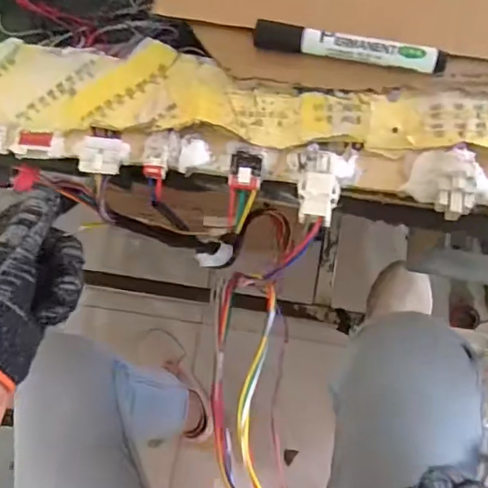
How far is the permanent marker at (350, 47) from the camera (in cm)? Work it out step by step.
Edge pixels: (253, 33), (445, 64)
Real size across the view ≈ 13.3 cm
Size in pixels = sqrt((445 - 253)^2 + (64 - 33)^2) = 194 px
Focal length ≈ 520 px
Depth = focal length * real size / size in pixels = 520 * 13.3 / 194 = 35.6 cm
